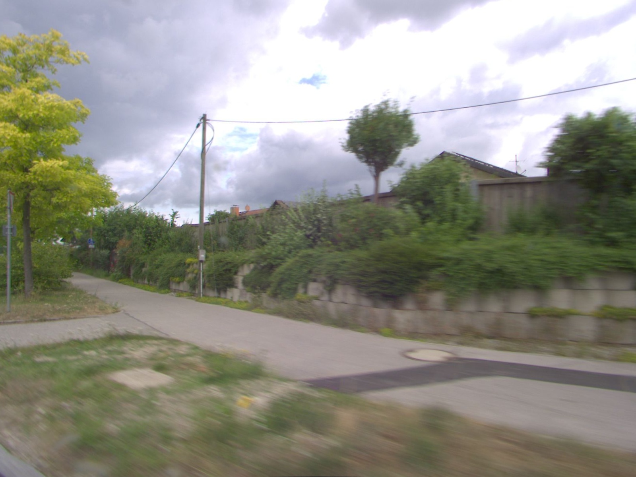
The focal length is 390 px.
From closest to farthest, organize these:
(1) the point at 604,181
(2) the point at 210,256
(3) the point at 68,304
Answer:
(1) the point at 604,181, (3) the point at 68,304, (2) the point at 210,256

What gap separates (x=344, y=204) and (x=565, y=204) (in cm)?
542

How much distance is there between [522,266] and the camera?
660 centimetres

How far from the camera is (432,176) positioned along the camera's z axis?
9.68 meters

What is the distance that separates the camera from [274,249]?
11230mm

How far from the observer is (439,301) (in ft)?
23.6

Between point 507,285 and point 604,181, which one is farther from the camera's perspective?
point 604,181

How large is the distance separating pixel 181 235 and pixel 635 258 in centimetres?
1870

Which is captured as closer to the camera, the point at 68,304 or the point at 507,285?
the point at 507,285

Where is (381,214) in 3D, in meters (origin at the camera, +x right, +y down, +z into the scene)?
(1.54, -0.55, 9.61)

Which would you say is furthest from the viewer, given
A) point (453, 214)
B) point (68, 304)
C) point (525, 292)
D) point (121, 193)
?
point (121, 193)

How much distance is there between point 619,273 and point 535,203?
9.23 feet

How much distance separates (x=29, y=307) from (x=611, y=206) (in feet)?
41.1

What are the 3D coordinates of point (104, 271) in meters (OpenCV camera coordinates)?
(-15.95, 2.40, 29.02)

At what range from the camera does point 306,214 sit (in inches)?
503

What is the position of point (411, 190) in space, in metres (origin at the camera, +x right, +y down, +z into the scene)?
(2.31, -1.15, 9.72)

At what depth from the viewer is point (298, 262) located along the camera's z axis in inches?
403

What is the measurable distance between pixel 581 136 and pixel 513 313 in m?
3.76

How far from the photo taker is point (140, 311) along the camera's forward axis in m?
9.61

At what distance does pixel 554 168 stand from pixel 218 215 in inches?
587

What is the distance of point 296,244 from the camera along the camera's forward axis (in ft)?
36.5

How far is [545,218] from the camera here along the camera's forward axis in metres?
8.60

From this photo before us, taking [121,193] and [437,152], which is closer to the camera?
[437,152]
